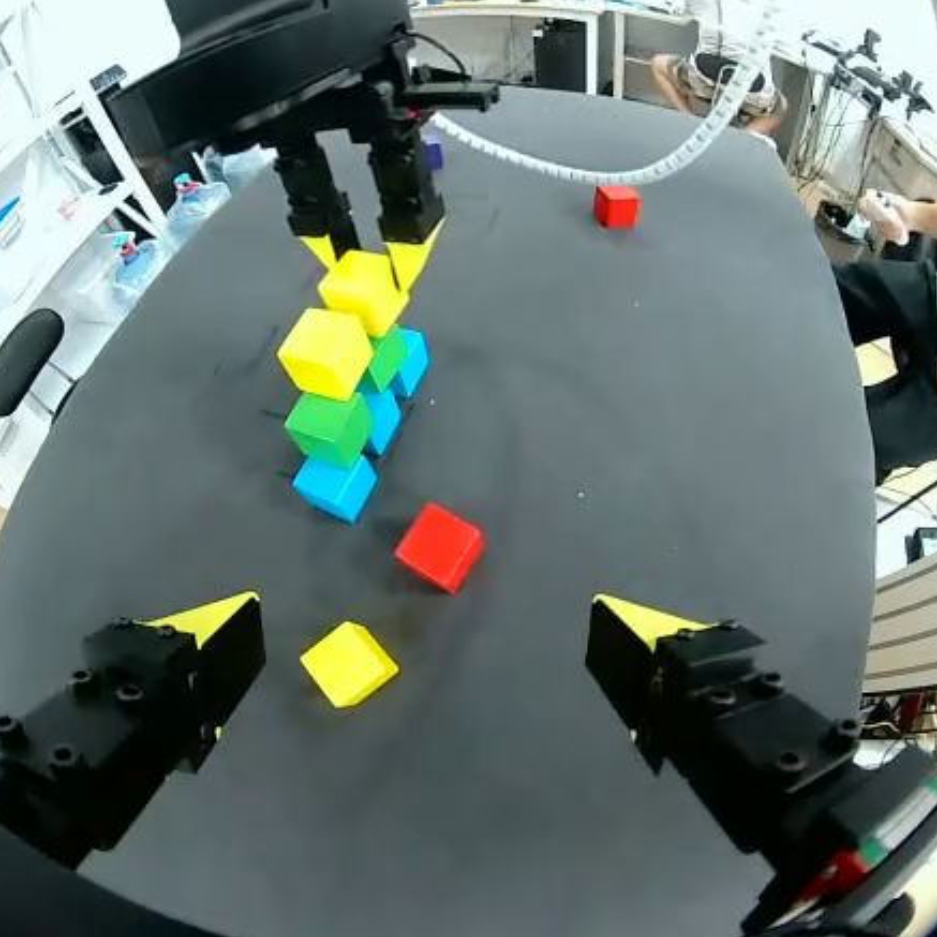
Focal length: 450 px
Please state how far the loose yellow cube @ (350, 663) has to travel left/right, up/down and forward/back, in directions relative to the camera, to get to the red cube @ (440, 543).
4.1 cm to the right, 5.3 cm up and 2.3 cm forward
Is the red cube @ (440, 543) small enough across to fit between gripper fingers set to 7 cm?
yes
